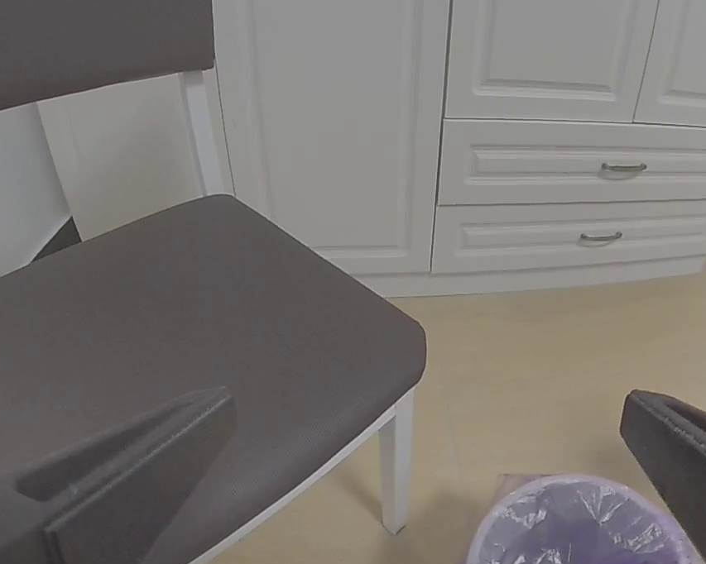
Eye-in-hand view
Q1. What distance separates point column 620, row 231 from point column 401, row 468, in mm?
A1. About 760 millimeters

Q2. Q: distance between point column 321, row 515 and point column 263, row 114, in mm?
A2. About 671 millimeters

Q3. How far would I have to move to get from point column 545, row 494 to point column 52, row 342 in a straight line, in mm?
A3. About 499 millimeters

Q4. I'd like the distance from the camera to point column 263, row 114. Answer in mm.
A4. About 726 millimeters

Q5. Camera-to-point column 338, row 470 range, in mm?
A5. About 716 millimeters

Q6. Looking at this photo, is point column 52, row 342 farther from the camera than point column 321, row 515?
A6. No

Q7. Okay, point column 401, row 468 versus point column 620, row 231: which one's closer to the camera?
A7. Point column 401, row 468

